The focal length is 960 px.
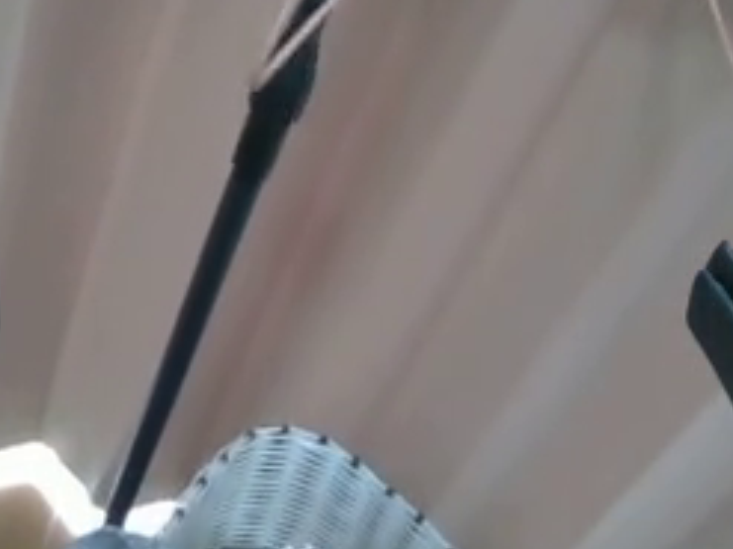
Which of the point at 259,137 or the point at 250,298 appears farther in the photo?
the point at 250,298

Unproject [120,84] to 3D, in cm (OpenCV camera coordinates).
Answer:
(-22.4, -17.3, 87.6)

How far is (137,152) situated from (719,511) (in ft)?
2.605

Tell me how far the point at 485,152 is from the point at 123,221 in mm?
365

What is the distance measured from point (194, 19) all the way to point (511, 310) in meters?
0.429

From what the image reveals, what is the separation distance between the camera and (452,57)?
2.745 feet

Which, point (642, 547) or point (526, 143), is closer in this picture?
point (526, 143)

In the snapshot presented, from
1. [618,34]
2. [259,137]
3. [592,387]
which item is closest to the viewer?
[259,137]

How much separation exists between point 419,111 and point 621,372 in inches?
14.81

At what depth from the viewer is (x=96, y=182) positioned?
3.097 feet

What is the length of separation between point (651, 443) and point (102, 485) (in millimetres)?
661

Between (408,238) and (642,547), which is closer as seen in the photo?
(408,238)

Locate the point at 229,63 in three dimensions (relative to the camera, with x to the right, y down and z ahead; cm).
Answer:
(-11.8, -18.3, 84.3)

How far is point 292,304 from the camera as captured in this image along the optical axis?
1020 millimetres

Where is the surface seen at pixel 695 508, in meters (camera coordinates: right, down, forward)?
(0.392, 0.281, 1.168)

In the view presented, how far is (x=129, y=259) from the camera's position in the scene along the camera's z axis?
0.988m

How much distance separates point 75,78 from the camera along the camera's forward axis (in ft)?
2.830

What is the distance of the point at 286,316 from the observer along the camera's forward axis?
3.373 ft

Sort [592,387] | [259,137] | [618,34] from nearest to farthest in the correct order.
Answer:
[259,137]
[618,34]
[592,387]

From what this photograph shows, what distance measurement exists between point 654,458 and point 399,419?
0.957 feet

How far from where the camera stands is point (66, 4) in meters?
0.811

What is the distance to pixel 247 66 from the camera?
2.751 feet

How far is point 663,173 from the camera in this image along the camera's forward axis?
0.893m
